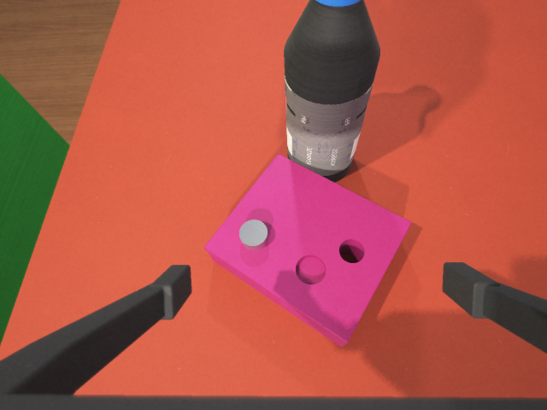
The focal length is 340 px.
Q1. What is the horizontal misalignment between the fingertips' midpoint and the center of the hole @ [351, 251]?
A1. ~5.0 cm

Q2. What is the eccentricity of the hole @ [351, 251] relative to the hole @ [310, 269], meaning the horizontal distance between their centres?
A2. ~3.1 cm

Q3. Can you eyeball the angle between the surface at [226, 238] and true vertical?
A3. ~90°

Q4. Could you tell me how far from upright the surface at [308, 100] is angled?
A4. ~1°

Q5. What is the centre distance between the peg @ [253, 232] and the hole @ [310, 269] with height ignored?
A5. ~4.5 cm

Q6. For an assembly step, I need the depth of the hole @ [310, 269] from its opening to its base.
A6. ~0.5 cm

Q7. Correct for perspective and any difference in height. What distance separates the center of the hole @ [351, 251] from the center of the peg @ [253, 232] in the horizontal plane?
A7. ~6.8 cm

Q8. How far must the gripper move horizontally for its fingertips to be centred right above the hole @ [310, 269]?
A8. ~2.7 cm

